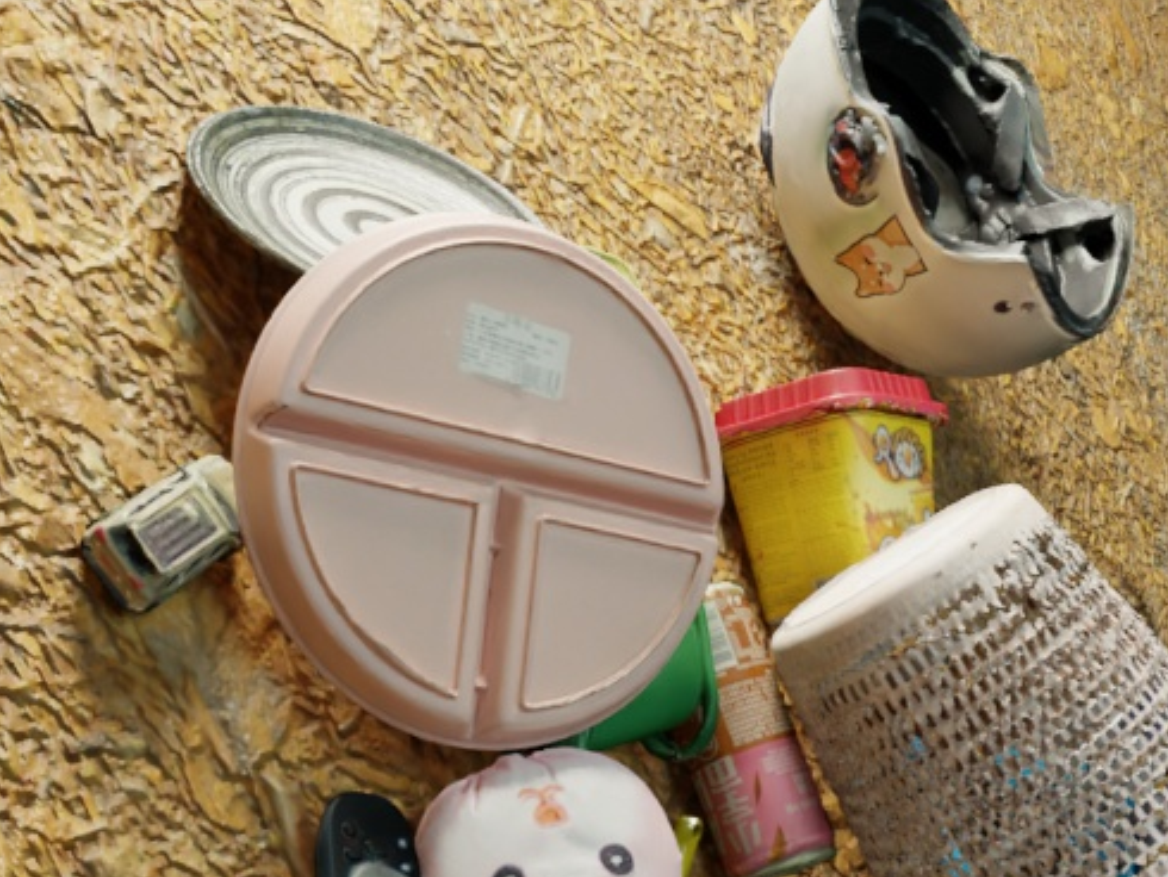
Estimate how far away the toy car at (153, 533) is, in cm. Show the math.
Opposite edges: (88, 564), (232, 469)
True span ≈ 6.8 cm
Span in pixels = √((232 - 88)² + (564 - 469)²) = 173 px
Focal length ≈ 2190 px
Depth = focal length · true span / span in pixels = 2190 · 6.8 / 173 = 86.1 cm
